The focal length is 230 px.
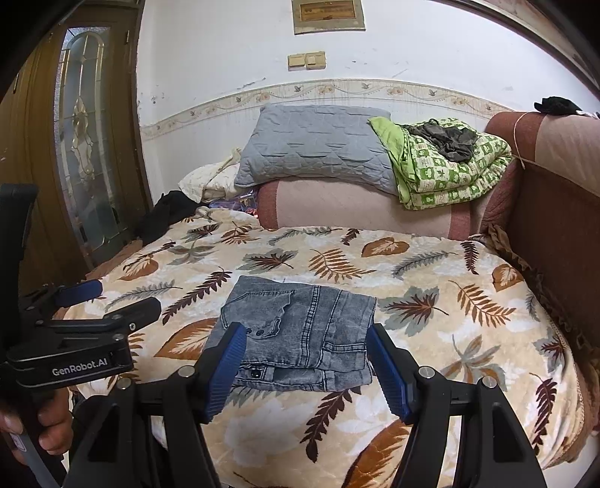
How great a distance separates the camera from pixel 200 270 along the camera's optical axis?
57.6 centimetres

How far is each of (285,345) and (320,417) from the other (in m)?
0.11

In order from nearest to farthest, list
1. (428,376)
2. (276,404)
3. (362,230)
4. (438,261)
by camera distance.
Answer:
(428,376)
(276,404)
(438,261)
(362,230)

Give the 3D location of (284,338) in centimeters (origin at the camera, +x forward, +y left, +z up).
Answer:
(32.5, 2.9, -10.8)

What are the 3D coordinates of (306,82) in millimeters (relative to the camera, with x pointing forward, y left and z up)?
(782, -11, 802)

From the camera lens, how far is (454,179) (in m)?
0.54

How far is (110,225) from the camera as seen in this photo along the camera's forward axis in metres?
0.94

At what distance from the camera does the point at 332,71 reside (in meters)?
0.73

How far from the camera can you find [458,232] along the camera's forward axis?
67.4 centimetres

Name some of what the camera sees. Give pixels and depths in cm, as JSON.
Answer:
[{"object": "pants", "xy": [311, 319], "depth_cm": 36.1}]

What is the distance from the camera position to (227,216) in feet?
2.71

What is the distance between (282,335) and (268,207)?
1.952 ft

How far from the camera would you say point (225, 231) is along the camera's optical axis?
76.0cm

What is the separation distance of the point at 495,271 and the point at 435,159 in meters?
0.37

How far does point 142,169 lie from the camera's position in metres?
1.06

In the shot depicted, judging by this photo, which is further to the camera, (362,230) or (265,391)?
(362,230)

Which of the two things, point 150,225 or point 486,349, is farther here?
point 150,225

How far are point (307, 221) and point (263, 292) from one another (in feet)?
1.42
